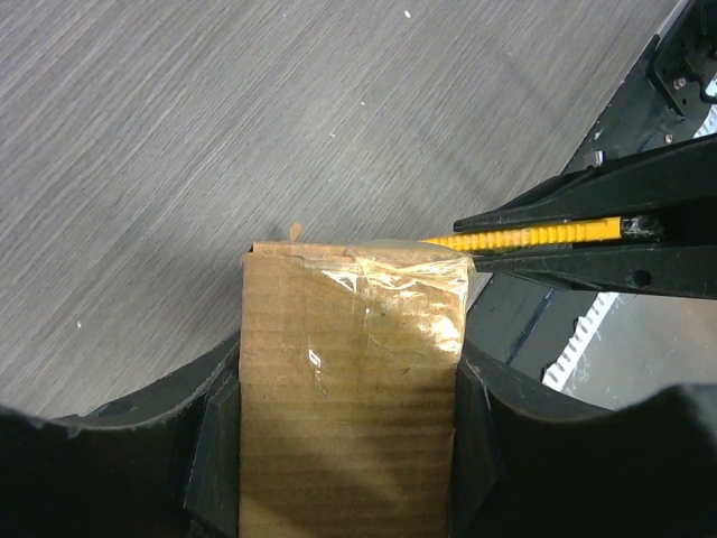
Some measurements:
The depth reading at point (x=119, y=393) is 271 mm.
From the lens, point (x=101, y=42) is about 260 mm away.
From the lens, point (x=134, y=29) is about 267 mm away.
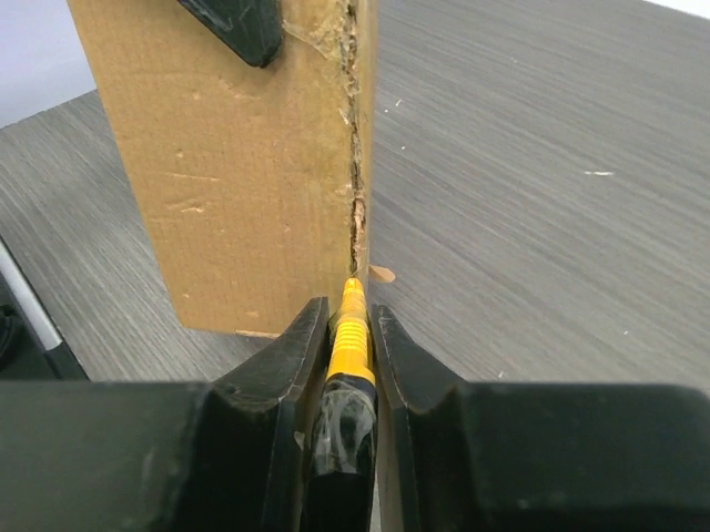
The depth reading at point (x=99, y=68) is 144 mm.
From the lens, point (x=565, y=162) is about 357 mm away.
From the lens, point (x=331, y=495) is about 82 mm away.
